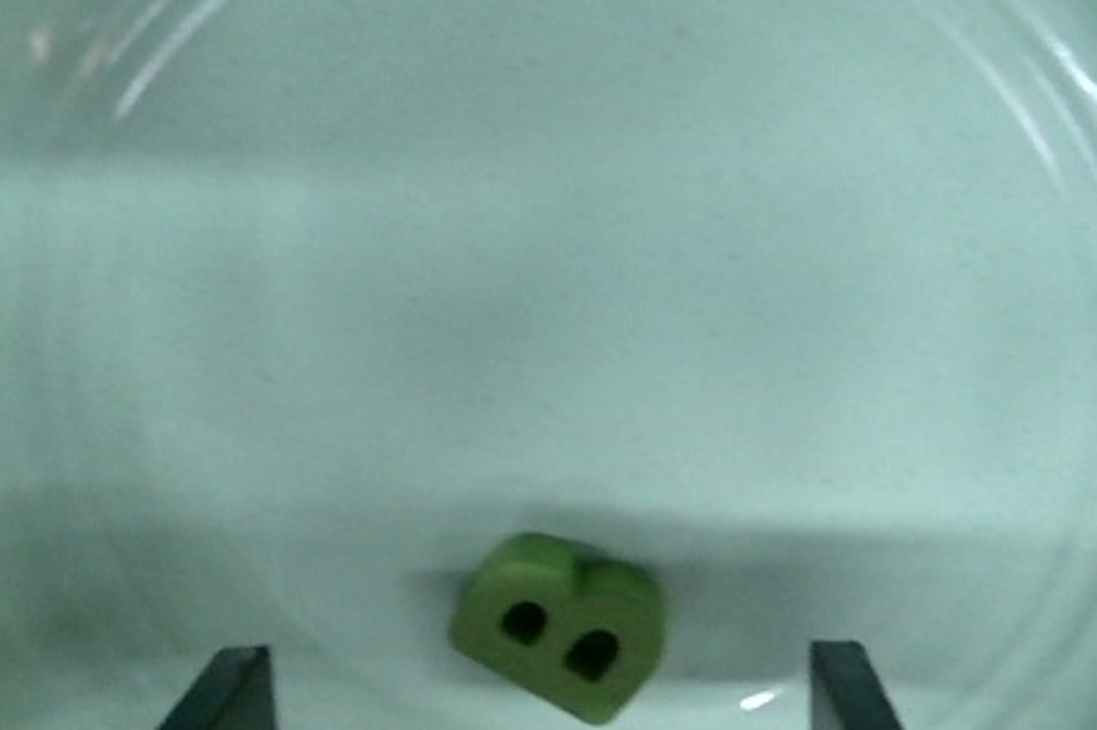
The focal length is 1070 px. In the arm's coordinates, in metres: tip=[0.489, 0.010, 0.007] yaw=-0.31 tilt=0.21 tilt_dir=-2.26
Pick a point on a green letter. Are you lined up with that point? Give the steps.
Green letter: pixel (559, 626)
Going straight down, the gripper lands at: (542, 670)
Gap right in the picture ~ 0.003 m
Gap up in the picture ~ 0.007 m
Picture right, in the arm's axes = (cos(yaw), sin(yaw)) = (cos(-0.31), sin(-0.31)) = (0.952, -0.305)
Picture up, in the arm's axes = (-sin(yaw), cos(yaw)) = (0.305, 0.952)
Move = gap right * picture right + gap up * picture up = 0.003 * (0.952, -0.305) + 0.007 * (0.305, 0.952) = (0.005, 0.006) m
Goal = tip + move = (0.489, 0.010) + (0.005, 0.006) = (0.494, 0.016) m
Distance to move = sqrt(0.005**2 + 0.006**2) = 0.008 m
Lined up (within 0.02 m)? 0.008 < 0.02, so yes
